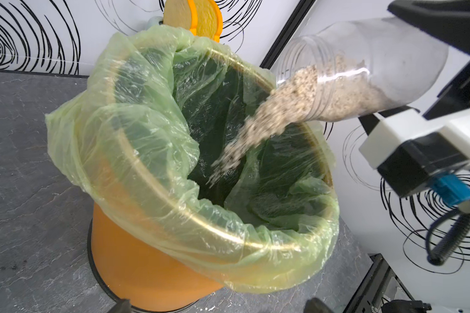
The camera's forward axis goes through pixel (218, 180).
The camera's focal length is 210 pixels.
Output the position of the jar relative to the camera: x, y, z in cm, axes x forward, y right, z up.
16.0, 12.0, 8.8

